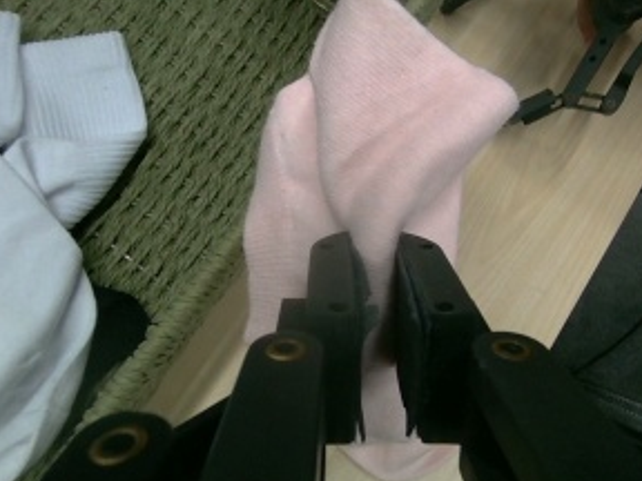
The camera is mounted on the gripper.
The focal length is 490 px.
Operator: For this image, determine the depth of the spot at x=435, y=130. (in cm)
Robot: 10.1 cm or so.
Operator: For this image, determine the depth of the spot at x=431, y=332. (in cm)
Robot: 7.7 cm or so.
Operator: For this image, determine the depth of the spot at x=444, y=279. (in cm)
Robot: 8.8 cm or so.
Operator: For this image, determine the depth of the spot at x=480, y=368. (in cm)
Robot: 6.7 cm or so.
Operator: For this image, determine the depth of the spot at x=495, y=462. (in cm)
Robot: 6.7 cm or so.
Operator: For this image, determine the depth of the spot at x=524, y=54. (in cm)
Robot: 33.3 cm or so.
